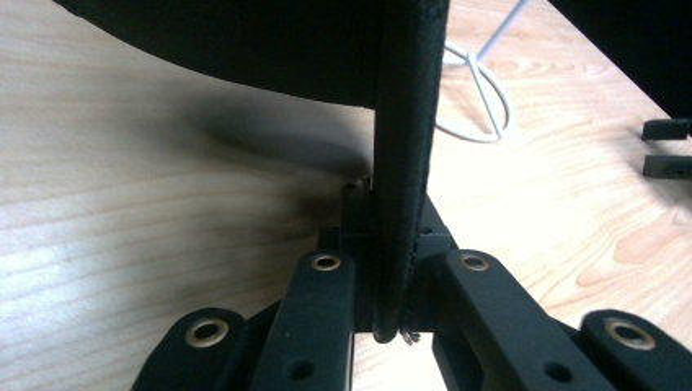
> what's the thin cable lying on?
The cable is lying on the wood-grain surface.
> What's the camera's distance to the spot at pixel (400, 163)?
The picture puts the spot at pixel (400, 163) at a depth of 2.5 inches.
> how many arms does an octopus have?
Eight
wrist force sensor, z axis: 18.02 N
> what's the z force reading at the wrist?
The wrist z force reads 18.02 N.
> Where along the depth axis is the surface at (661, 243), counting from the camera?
The range from the camera to the surface at (661, 243) is 11.9 inches.
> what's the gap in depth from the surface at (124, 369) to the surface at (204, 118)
The offset in depth of the surface at (204, 118) relative to the surface at (124, 369) is 2.9 inches.
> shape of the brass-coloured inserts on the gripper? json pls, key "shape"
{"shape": "ring"}
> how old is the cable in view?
Can't tell from a photo.
